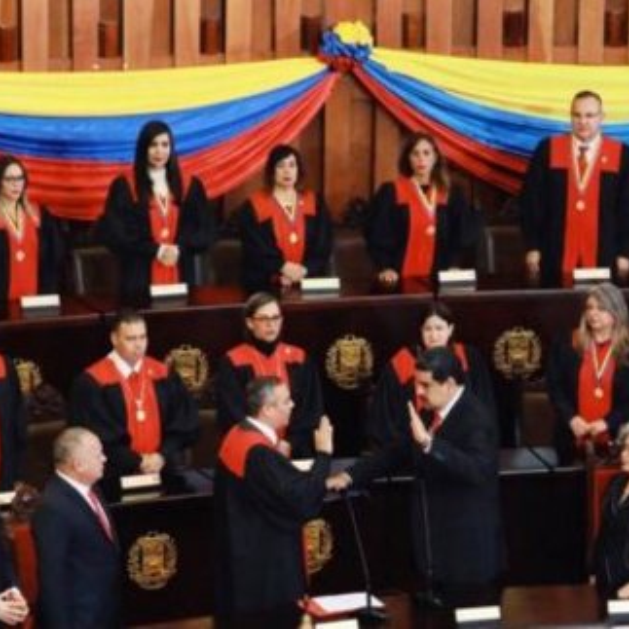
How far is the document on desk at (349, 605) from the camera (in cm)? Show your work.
Opposite edges: (303, 609), (381, 600)
Physical span ~ 24.1 cm
Span in pixels = sqrt((381 - 303)**2 + (609 - 600)**2) = 79 px
Focal length ~ 4760 px
Depth = focal length * physical span / span in pixels = 4760 * 24.1 / 79 = 1452.1 cm
